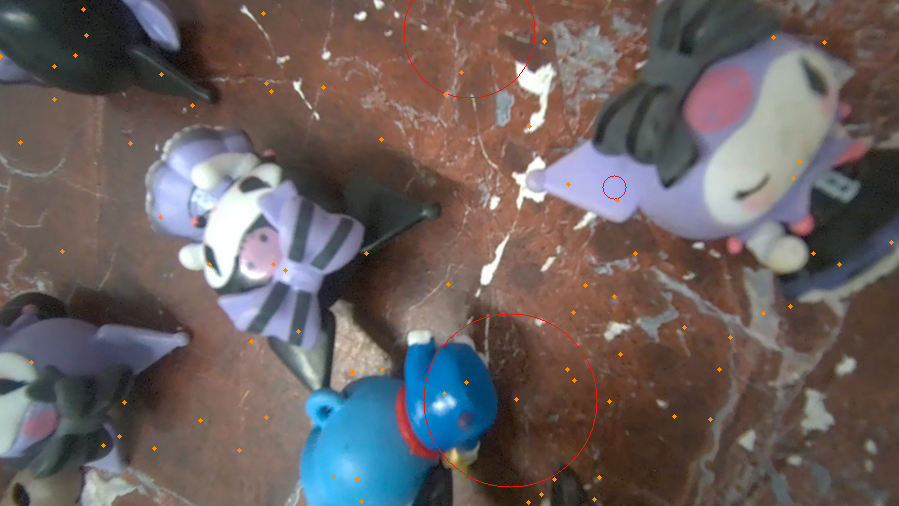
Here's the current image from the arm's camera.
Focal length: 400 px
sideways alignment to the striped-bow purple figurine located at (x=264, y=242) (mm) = left by 48
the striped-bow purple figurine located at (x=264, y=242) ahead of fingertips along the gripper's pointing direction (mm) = 16
